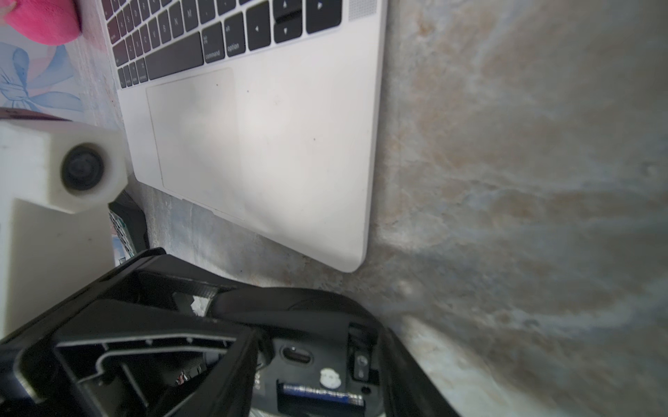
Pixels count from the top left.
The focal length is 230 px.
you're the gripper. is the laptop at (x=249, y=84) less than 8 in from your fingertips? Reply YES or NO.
YES
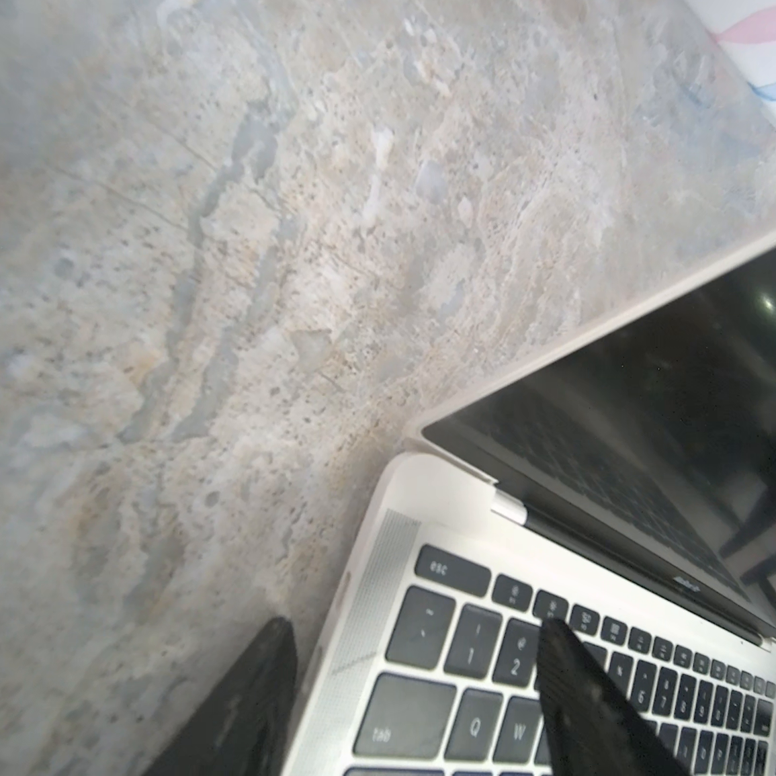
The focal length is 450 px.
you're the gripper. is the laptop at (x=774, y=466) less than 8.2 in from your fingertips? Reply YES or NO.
YES
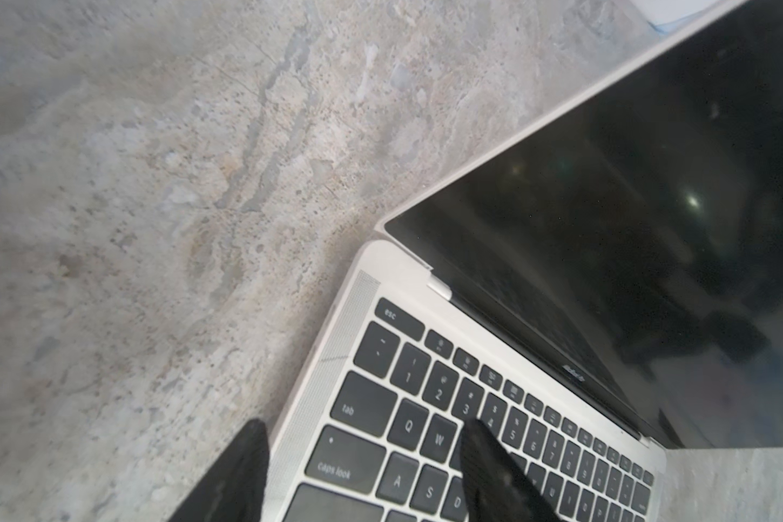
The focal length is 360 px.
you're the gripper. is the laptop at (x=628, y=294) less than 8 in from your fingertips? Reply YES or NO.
YES
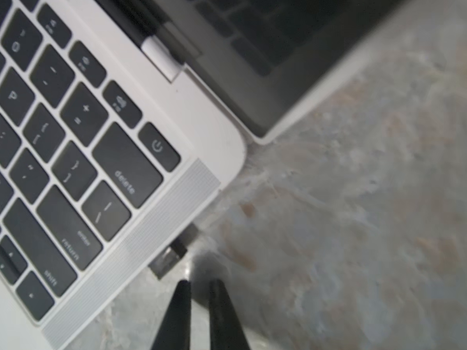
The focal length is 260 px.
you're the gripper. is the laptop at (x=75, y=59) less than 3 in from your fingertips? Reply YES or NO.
NO
